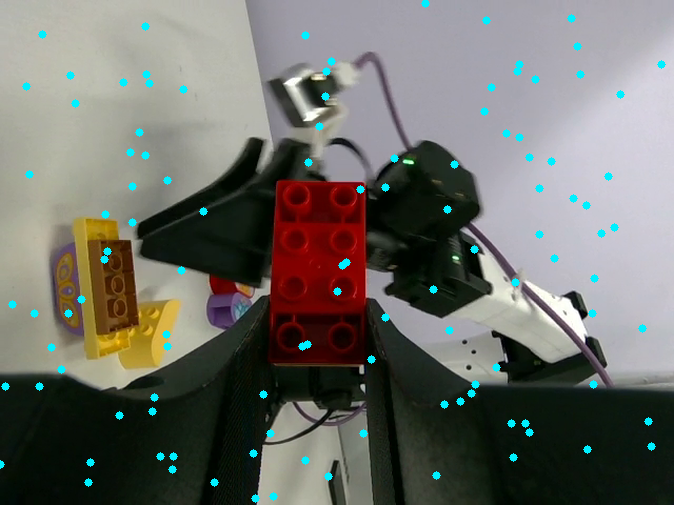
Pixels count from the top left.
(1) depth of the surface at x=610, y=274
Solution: The surface at x=610, y=274 has a depth from the camera of 31.2 inches.
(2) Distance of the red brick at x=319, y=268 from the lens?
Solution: Seen from the camera, the red brick at x=319, y=268 lies at a depth of 5.3 inches.
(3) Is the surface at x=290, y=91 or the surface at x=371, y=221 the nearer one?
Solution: Comparing the surface at x=290, y=91 and the surface at x=371, y=221, the smaller distance from the camera belongs to the surface at x=290, y=91.
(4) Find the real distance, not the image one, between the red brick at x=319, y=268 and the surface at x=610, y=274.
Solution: The red brick at x=319, y=268 and the surface at x=610, y=274 sit about 33.5 inches from each other.
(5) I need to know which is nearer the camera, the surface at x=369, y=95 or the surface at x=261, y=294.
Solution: In the depth comparison of the surface at x=369, y=95 and the surface at x=261, y=294, the closer one is the surface at x=261, y=294.
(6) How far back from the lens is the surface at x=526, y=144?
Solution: Looking through the camera, the surface at x=526, y=144 is about 28.8 inches away.
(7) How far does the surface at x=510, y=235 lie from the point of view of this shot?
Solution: The range from the camera to the surface at x=510, y=235 is 31.2 inches.
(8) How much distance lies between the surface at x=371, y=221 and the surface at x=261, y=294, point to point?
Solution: The estimated distance from the surface at x=261, y=294 to the surface at x=371, y=221 is 13.4 inches.
